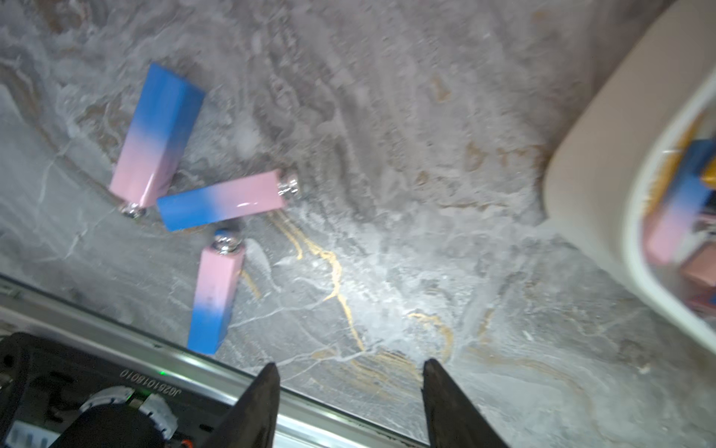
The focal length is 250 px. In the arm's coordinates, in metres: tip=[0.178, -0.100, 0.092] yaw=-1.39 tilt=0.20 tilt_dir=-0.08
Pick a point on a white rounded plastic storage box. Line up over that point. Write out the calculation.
White rounded plastic storage box: at (608, 159)
Spot straight below the gripper: (346, 272)
Error right in the picture: about 0.118 m
Error up in the picture: about 0.072 m
Picture right, in the arm's axes = (cos(yaw), sin(yaw)) = (cos(-1.39), sin(-1.39)) = (0.180, -0.984)
Picture up, in the arm's axes = (-sin(yaw), cos(yaw)) = (0.984, 0.180)
Move = error right * picture right + error up * picture up = 0.118 * (0.180, -0.984) + 0.072 * (0.984, 0.180) = (0.092, -0.103) m
Goal = tip + move = (0.178, -0.100) + (0.092, -0.103) = (0.270, -0.203) m
Distance to move = sqrt(0.092^2 + (-0.103)^2) = 0.138 m
Lined up before moving (within 0.02 m)? 0.138 >= 0.02, so no
